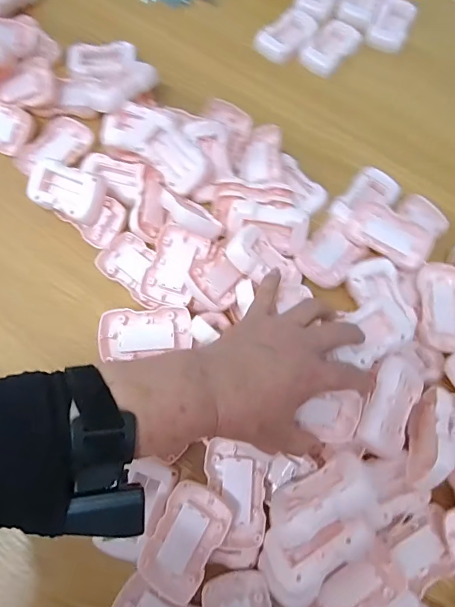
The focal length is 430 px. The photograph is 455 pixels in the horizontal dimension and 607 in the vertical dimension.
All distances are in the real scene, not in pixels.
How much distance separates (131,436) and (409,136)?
1.864 feet

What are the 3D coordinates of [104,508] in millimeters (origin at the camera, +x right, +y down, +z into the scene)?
(-73, 122, 257)

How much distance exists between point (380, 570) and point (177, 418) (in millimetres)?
226

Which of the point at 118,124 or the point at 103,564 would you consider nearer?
the point at 103,564

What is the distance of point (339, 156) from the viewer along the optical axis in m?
0.62

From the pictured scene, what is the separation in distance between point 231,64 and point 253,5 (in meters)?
0.10

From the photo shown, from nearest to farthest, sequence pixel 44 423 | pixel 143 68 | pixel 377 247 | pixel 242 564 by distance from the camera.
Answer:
pixel 44 423, pixel 242 564, pixel 377 247, pixel 143 68

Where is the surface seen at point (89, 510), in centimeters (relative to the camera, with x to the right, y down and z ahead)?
(-8.1, 12.2, 25.5)

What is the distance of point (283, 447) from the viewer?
34.0 cm

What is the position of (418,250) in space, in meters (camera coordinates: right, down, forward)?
(0.205, -0.058, 0.465)

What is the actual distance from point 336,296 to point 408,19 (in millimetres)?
447

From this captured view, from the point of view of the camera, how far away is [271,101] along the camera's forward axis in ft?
2.02

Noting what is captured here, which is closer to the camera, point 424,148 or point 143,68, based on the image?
point 143,68

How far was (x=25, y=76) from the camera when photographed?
535 millimetres

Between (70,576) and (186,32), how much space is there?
0.67 metres

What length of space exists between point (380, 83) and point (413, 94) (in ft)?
0.16

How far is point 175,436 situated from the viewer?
268 millimetres

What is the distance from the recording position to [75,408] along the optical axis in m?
0.24

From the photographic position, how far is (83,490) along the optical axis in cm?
25.6

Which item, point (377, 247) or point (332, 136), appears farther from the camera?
point (332, 136)

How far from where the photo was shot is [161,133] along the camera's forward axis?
455mm

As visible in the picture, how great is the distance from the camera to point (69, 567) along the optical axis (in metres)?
0.39

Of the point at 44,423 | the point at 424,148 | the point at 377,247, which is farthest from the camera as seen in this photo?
the point at 424,148
